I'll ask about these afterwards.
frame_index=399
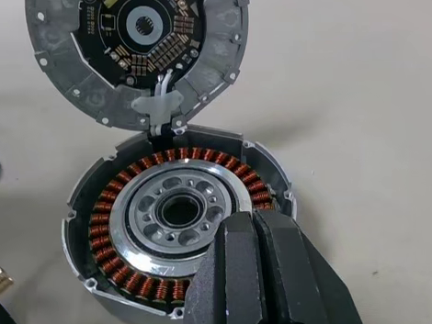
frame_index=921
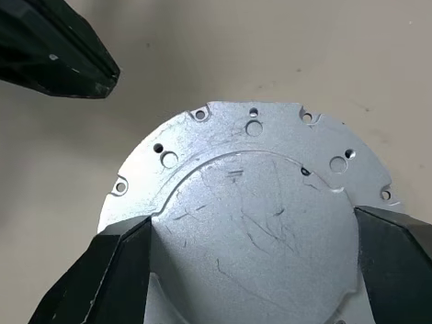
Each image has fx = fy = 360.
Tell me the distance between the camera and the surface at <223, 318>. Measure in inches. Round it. 4
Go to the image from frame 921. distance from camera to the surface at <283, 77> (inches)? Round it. 6
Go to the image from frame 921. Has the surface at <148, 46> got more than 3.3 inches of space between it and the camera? yes
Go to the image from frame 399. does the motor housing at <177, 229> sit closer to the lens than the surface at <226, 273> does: no
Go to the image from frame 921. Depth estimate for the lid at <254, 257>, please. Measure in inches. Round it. 4
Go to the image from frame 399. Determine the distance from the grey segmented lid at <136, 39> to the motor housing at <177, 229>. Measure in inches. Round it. 3
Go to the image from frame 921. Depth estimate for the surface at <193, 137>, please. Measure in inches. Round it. 4
